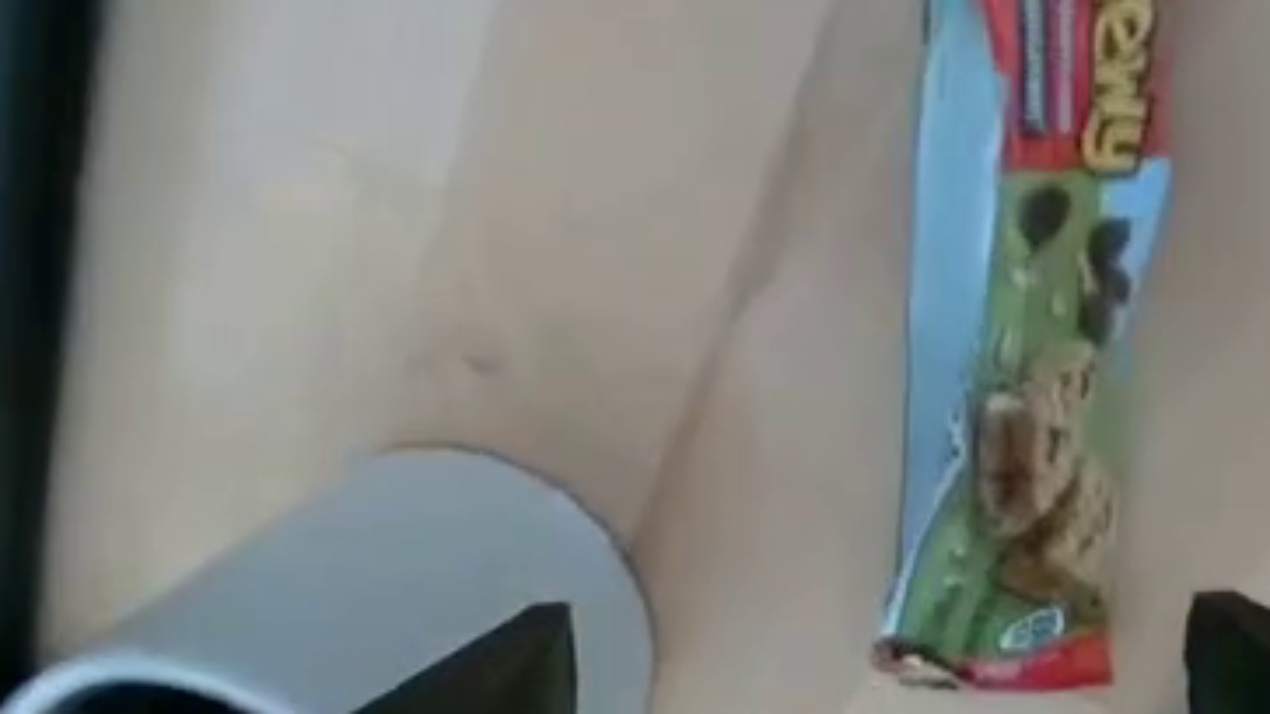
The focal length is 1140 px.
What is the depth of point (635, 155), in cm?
17.2
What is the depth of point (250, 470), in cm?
21.1
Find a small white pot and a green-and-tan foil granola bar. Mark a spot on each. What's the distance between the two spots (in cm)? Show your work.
Small white pot: at (341, 652), depth ≈ 14.4 cm
Green-and-tan foil granola bar: at (1030, 250), depth ≈ 14.1 cm
Offset across the image ≈ 10.1 cm
Depth offset = 14.4 − 14.1 = 0.3 cm
Straight-line distance = √(offset across the image² + depth offset²) = √(10.1² + 0.3²) = 10.1 cm
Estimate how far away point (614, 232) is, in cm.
17.8
